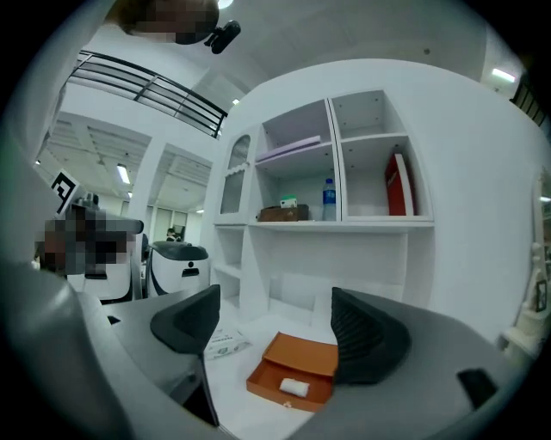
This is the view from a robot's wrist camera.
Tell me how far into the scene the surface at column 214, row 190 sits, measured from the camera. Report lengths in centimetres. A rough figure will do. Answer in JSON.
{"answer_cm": 163}

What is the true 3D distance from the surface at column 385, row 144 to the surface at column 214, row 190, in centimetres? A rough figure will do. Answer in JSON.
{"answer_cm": 179}

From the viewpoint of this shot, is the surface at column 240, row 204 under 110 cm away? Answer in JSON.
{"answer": true}

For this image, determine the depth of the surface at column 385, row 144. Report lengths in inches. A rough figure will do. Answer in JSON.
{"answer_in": 15}

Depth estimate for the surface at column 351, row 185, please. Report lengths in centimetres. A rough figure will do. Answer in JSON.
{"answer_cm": 61}

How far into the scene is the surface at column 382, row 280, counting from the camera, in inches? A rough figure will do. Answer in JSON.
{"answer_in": 19}

